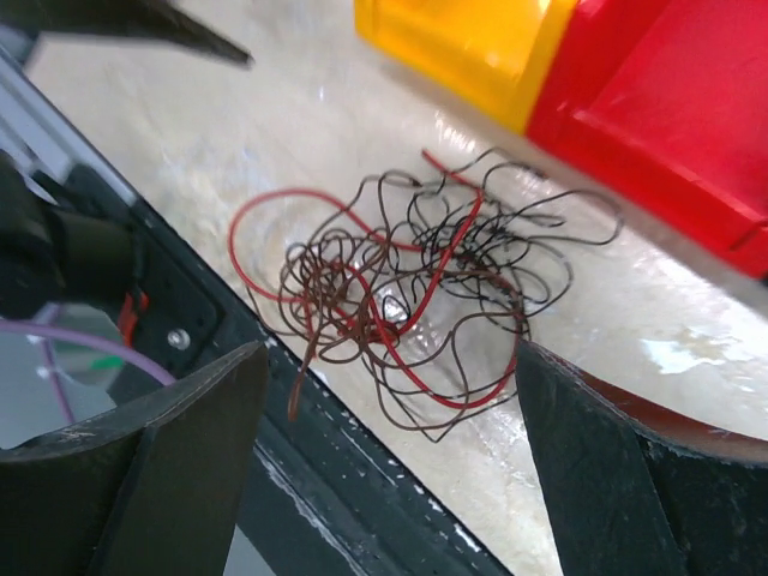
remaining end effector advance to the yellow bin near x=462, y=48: 6.3 in
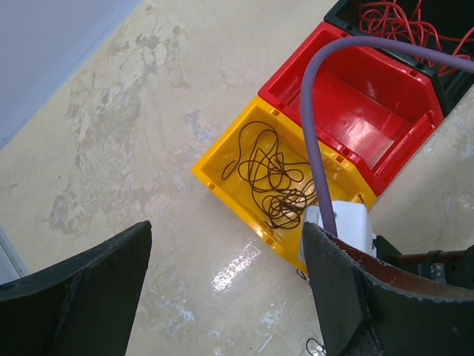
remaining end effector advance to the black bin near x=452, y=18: 11.7 in
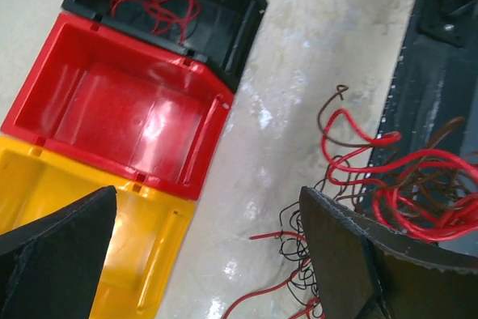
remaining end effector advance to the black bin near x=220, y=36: 10.6 in
